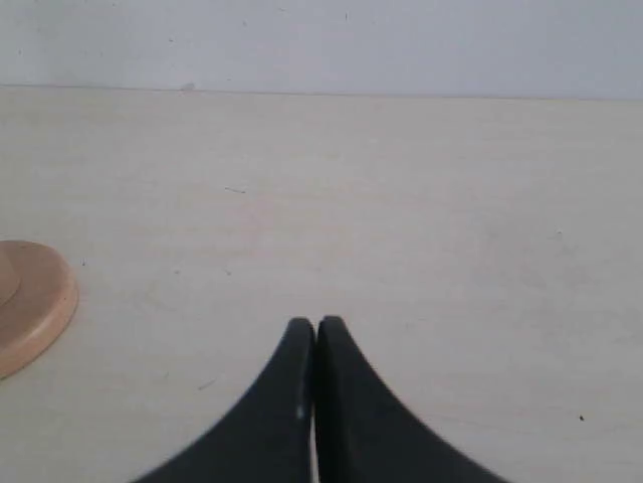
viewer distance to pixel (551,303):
35.3 cm
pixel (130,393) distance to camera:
29.5 cm
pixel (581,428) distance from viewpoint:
27.7 cm
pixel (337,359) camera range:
9.4 cm
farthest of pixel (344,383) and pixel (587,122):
pixel (587,122)
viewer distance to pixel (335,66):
63.8 cm
